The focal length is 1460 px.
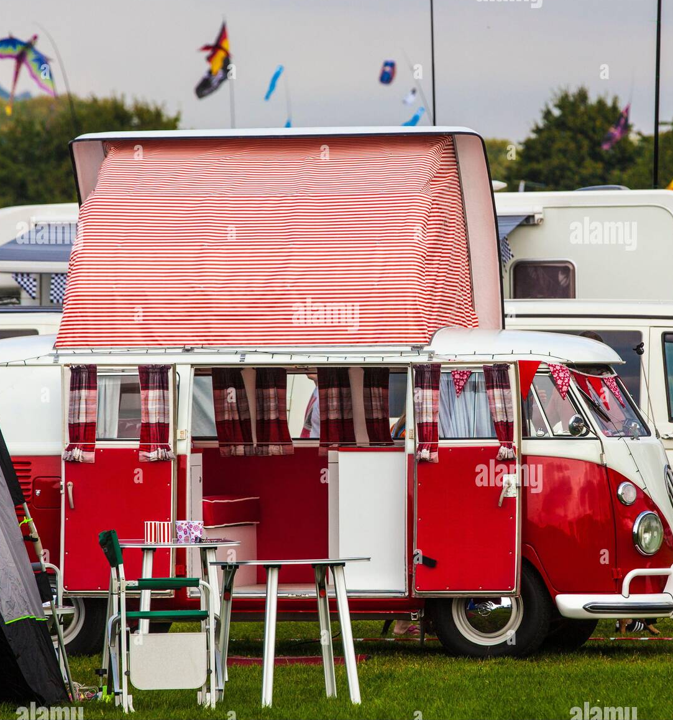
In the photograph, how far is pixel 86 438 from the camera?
34.7ft

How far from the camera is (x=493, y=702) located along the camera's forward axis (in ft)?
28.3

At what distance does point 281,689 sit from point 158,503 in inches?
76.0

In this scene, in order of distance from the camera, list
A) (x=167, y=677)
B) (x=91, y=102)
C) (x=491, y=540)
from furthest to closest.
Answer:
1. (x=91, y=102)
2. (x=491, y=540)
3. (x=167, y=677)

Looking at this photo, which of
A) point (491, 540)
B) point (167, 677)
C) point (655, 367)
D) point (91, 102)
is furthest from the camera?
point (91, 102)

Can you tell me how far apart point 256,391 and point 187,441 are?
64.9 inches

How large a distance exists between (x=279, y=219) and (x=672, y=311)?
16.0 feet

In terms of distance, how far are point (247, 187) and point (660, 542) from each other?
3979 mm

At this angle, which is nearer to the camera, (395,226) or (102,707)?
(102,707)

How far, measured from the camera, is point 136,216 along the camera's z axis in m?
10.8

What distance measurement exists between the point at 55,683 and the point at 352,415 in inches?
155

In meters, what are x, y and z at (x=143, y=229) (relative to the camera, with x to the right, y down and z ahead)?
(-1.42, -0.96, 10.75)

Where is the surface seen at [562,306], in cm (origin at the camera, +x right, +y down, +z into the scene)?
(219, -52, 1414)

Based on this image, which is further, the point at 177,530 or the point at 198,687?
the point at 177,530

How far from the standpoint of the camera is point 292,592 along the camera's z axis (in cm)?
1059

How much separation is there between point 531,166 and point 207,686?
46.0 metres

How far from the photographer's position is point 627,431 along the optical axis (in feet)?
35.3

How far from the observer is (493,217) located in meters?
11.5

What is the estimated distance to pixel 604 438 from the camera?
10.6 meters

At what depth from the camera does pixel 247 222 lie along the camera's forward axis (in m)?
10.7

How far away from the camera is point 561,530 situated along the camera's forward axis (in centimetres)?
1037

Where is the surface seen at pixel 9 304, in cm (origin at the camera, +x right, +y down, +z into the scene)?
(-373, -63, 1662)

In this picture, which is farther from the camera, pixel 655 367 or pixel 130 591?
pixel 655 367
